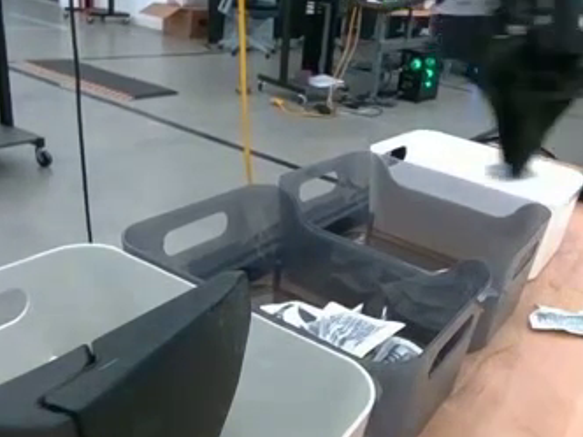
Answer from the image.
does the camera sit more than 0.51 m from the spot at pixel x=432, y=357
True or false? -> False.
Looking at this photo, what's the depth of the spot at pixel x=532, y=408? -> 0.335 m.
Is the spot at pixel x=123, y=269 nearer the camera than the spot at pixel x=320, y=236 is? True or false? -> True.
